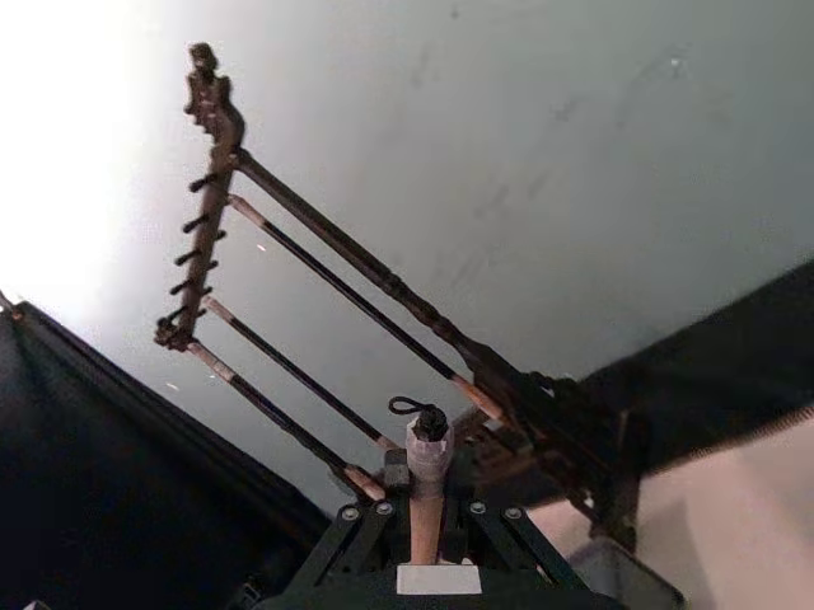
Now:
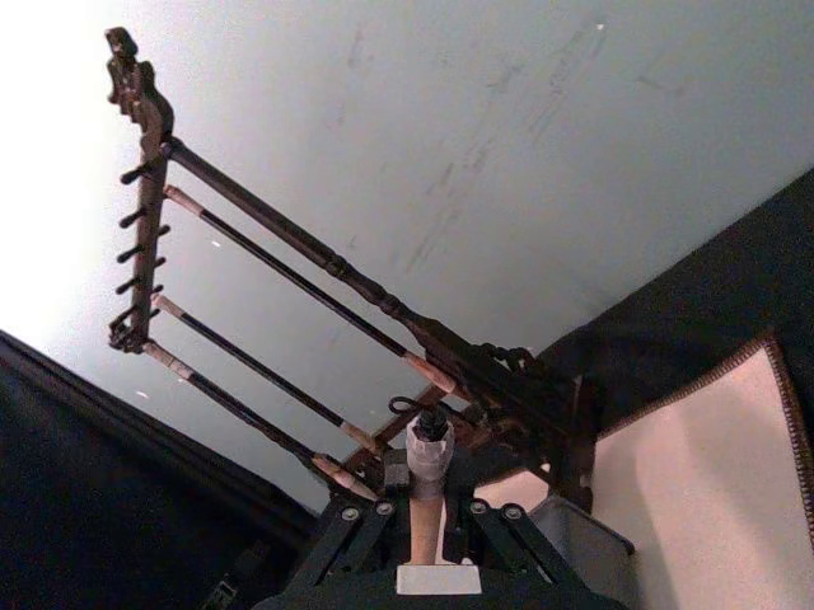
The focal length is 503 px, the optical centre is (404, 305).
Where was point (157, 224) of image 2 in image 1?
[215, 229]
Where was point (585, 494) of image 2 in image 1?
[629, 535]
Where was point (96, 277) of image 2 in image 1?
[143, 273]
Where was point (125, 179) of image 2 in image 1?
[192, 187]
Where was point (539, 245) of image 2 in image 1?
[590, 273]
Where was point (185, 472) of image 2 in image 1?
[210, 468]
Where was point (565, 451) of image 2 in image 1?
[609, 488]
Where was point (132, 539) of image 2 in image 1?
[156, 530]
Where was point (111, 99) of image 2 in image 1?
[187, 110]
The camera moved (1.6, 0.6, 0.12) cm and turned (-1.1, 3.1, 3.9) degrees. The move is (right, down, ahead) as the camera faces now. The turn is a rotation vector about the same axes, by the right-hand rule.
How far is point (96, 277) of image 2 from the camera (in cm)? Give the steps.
Same point in image 1: (143, 273)
Lens distortion: small
Corrected for the turn = (143, 273) rotated by (1.1, -3.1, -3.9) degrees = (105, 282)
Shift in x = 105 - 96 = 9 px, too small to triangulate
Estimated depth: about 76.7 cm
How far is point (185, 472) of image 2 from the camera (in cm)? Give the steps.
Same point in image 1: (210, 468)
Lens distortion: small
Corrected for the turn = (210, 468) rotated by (1.1, -3.1, -3.9) degrees = (191, 475)
Shift in x = 191 - 185 = 6 px, too small to triangulate
Estimated depth: about 108.4 cm
